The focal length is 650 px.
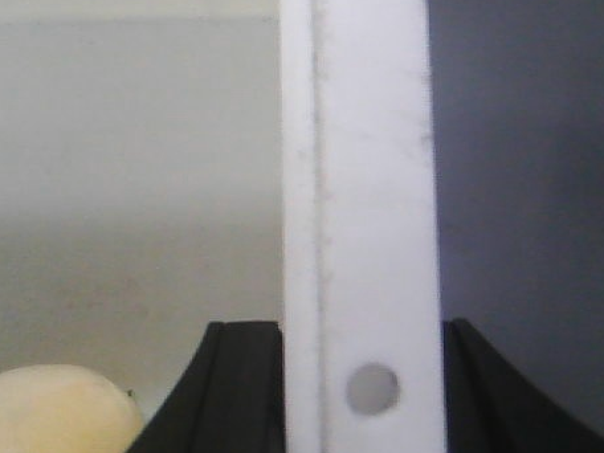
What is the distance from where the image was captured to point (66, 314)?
1.003 feet

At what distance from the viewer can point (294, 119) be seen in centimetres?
8.3

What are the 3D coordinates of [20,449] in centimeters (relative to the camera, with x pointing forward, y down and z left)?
(21.0, 6.8, 8.5)

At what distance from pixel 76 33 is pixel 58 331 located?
0.457 ft

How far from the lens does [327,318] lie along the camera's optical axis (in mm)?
79

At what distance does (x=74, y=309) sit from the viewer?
0.305 metres

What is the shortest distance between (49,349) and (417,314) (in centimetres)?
26.3

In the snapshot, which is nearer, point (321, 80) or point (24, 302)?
point (321, 80)

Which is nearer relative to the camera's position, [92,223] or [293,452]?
[293,452]

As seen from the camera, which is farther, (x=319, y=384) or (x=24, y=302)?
(x=24, y=302)

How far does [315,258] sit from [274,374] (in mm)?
24

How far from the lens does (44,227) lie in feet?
1.017

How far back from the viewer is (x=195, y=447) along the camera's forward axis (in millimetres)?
82

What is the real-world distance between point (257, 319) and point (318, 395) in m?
0.226

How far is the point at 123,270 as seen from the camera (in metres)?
0.302

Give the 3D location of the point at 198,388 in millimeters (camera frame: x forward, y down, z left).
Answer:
(95, 23, 15)

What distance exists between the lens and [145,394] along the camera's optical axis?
294 millimetres

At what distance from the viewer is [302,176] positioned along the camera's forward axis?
8.3 cm

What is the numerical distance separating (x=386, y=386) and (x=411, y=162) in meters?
0.027

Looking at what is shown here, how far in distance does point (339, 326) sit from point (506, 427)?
0.024m

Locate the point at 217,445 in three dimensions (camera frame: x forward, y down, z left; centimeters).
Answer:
(8.2, 2.7, 1.0)
